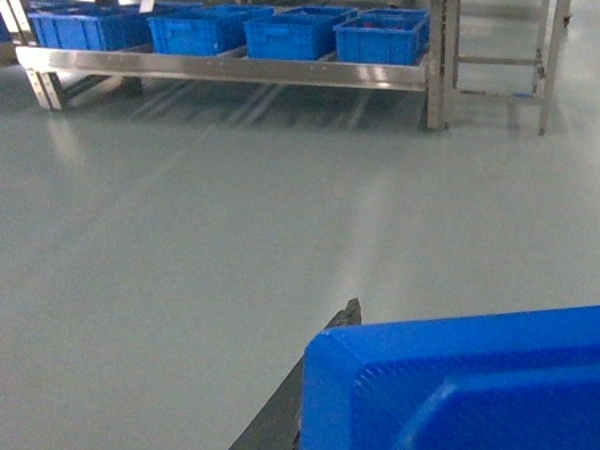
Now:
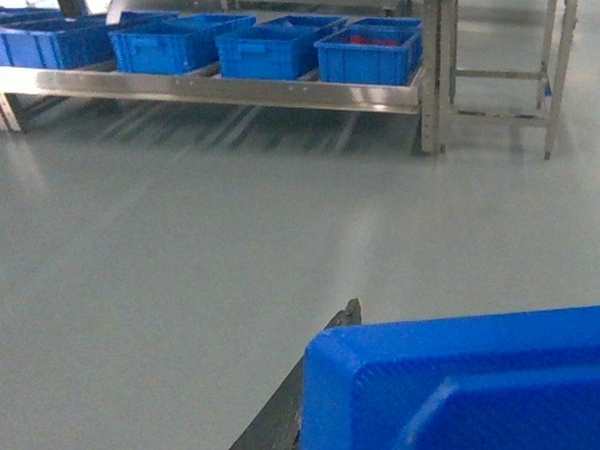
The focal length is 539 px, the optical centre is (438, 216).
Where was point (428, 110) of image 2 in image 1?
[434, 89]
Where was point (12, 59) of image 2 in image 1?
[60, 41]
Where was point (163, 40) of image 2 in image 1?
[196, 25]
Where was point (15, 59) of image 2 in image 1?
[62, 41]
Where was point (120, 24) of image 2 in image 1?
[153, 12]
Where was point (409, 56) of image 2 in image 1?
[417, 40]
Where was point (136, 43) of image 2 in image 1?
[171, 27]
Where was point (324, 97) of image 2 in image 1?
[341, 76]
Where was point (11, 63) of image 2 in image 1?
[59, 45]
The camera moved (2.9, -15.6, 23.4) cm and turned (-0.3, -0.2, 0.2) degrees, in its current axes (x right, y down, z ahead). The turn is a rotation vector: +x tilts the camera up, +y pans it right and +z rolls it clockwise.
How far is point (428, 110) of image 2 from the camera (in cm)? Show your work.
Same point in image 1: (434, 89)
Lens distortion: small
Corrected for the turn = (434, 89) rotated by (0.3, 0.2, -0.2) degrees = (435, 86)
Shift in y = 86 − 110 = -24 px
Pixels from centre = 86 − 216 = -130 px
Depth = (focal length × move down − pixels from centre × move ahead) / shift = (539 × (-15.6) − (-130) × 23.4) / (-24) = (-8408.4 − (-3042)) / (-24) = -5366.4 / (-24) = 223.6 cm
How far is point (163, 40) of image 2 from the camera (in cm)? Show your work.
Same point in image 1: (196, 25)
Lens distortion: small
Corrected for the turn = (196, 25) rotated by (0.3, 0.2, -0.2) degrees = (197, 23)
Shift in x = 197 − 163 = 34 px
Pixels from centre = 197 − 438 = -241 px
Depth = (focal length × move right − pixels from centre × move ahead) / shift = (539 × 2.9 − (-241) × 23.4) / 34 = (1563.1 − (-5639.4)) / 34 = 7202.5 / 34 = 211.8 cm
